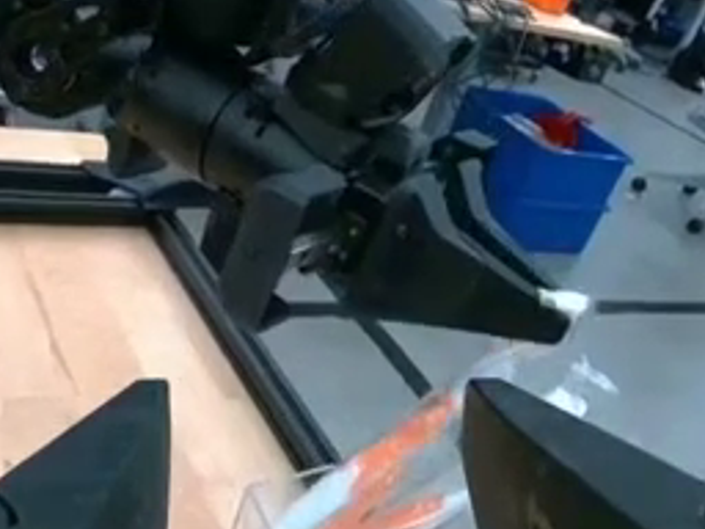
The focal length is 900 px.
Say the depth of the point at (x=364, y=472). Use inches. 15.4 inches
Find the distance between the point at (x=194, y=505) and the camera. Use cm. 48.2 centimeters
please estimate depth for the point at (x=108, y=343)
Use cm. 58.1 centimeters
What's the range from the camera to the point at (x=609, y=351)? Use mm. 2775 millimeters
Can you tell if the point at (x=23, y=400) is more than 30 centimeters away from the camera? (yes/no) Yes
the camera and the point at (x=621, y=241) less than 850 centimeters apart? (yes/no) Yes
